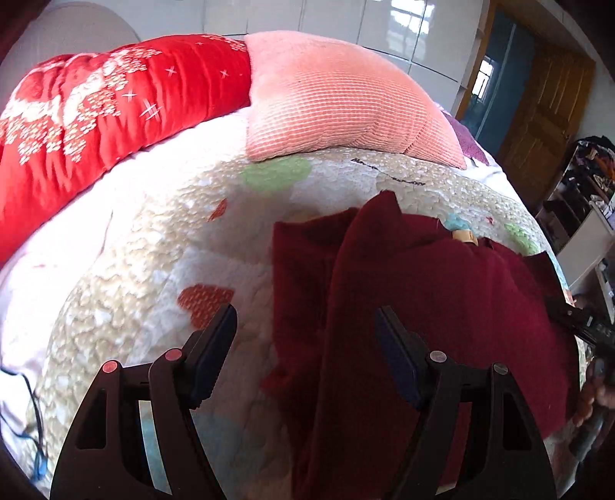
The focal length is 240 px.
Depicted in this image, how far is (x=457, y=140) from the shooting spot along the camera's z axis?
0.348 metres

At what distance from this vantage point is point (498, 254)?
214 millimetres

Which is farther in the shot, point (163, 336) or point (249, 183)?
point (249, 183)

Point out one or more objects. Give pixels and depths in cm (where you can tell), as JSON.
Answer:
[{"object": "quilted bedspread", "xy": [154, 246], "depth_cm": 19.3}, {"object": "wooden door", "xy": [546, 104]}, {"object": "tan label", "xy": [464, 235]}, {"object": "red patterned duvet", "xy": [88, 115]}, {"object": "pink cushion", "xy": [338, 100], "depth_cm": 26.1}, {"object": "dark red garment", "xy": [431, 307], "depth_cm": 15.8}]

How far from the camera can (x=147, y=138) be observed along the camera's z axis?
0.277 meters

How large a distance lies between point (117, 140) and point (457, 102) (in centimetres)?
268.2

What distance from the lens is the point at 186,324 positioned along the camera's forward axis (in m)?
0.155

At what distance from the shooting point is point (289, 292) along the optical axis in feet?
0.528

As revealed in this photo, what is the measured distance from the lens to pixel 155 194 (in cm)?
23.9

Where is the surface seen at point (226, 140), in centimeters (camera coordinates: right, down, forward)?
(-12.2, -17.6, 33.0)

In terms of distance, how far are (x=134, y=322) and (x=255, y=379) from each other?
0.105 m

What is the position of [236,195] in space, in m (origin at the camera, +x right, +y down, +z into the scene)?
(-0.075, -0.063, 0.253)

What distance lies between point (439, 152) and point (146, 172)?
1.586ft

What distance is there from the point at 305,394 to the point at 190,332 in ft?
0.306

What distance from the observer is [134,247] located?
18.7cm

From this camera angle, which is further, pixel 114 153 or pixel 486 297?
pixel 114 153

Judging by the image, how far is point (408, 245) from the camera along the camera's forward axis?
0.627 ft

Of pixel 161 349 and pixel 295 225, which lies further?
pixel 295 225
